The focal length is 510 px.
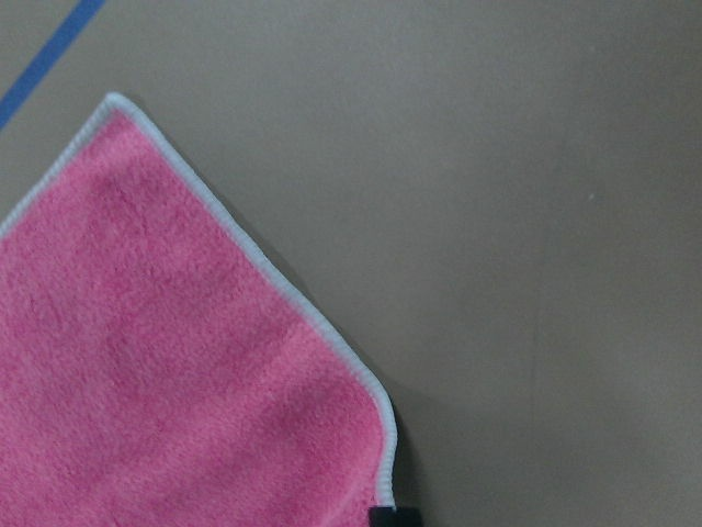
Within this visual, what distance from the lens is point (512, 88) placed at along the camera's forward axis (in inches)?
7.34

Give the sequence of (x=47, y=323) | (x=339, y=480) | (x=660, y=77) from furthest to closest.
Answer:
(x=47, y=323) → (x=339, y=480) → (x=660, y=77)

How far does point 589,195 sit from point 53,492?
0.858 feet

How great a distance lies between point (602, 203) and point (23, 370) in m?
0.258

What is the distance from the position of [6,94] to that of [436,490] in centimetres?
25.8

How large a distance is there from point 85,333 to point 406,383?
0.474 ft

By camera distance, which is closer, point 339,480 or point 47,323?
point 339,480

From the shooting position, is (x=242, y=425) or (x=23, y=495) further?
(x=23, y=495)

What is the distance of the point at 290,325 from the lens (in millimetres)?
205

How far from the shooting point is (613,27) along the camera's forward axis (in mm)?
178

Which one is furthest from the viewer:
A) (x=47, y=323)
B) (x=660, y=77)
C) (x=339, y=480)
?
(x=47, y=323)

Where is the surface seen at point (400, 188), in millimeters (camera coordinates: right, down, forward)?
(19, -29, 196)

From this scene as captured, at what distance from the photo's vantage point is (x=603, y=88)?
180 mm

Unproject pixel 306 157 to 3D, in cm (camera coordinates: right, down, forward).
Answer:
(-1.8, -4.2, 20.4)

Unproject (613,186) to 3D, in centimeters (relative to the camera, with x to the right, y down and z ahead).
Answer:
(9.3, -2.7, 18.0)

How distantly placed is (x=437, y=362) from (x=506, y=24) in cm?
12.9

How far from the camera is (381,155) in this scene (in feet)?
0.649

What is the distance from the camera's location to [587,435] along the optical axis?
7.26 inches

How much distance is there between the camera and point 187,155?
0.216 m

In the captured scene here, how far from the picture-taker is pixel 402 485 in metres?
0.199

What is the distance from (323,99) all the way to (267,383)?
11.7cm

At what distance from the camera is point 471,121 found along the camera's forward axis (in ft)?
0.623
